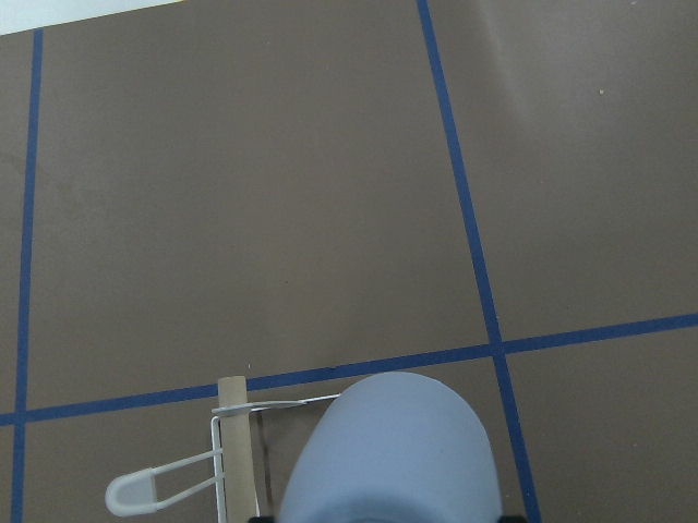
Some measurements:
<question>Estimate how far from the lens the spot at [170, 270] is.</question>
<answer>Somewhere near 45.1cm.</answer>
<question>Not the pixel distance, the real one: how far is the spot at [192, 252] from the spot at [170, 270]?</question>
<answer>It comes to 2.5cm.</answer>
<question>Distance, the spot at [228, 307] to the spot at [590, 452]?</question>
<answer>About 31.0cm, straight-line.</answer>
<question>What depth does the camera see the spot at [590, 452] at?</question>
<answer>The spot at [590, 452] sits about 38.2cm away.</answer>
